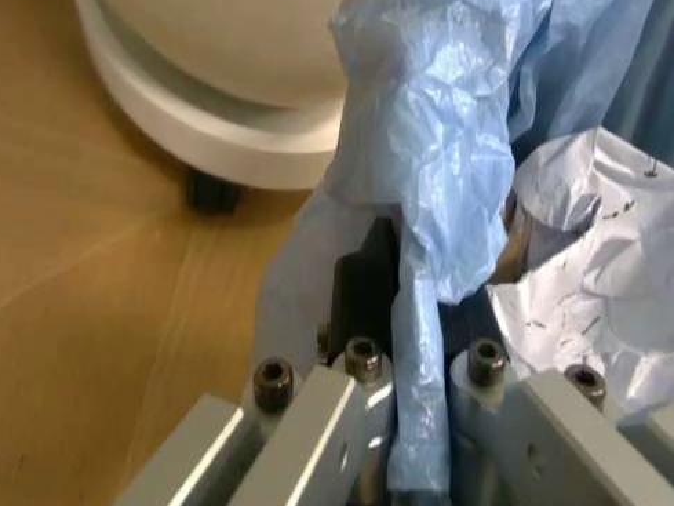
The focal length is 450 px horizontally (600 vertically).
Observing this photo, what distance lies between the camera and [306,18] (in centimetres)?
27.2

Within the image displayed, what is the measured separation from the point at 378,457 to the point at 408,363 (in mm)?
16

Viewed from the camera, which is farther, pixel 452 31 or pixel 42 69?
pixel 42 69

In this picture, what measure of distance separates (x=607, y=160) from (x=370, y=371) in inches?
6.52

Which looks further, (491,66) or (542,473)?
(491,66)

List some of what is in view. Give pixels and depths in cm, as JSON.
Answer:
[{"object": "blue bag", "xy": [434, 186], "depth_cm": 10.3}]

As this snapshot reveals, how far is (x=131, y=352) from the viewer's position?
40.5 cm

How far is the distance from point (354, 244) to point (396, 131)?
1.29 inches

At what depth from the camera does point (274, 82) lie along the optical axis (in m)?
0.317

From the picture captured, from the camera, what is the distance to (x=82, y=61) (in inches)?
19.36

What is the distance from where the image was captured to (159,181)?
46.1cm

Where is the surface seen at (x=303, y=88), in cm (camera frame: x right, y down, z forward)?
(-2.4, -8.9, 32.2)

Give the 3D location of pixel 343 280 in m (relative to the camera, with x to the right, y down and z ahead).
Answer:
(0.002, 0.005, 0.111)

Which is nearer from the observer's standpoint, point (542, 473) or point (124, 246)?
point (542, 473)

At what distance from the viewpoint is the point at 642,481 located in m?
0.062

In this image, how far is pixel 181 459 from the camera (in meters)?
0.075

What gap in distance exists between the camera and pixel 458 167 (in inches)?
4.23

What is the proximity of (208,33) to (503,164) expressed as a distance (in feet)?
0.778
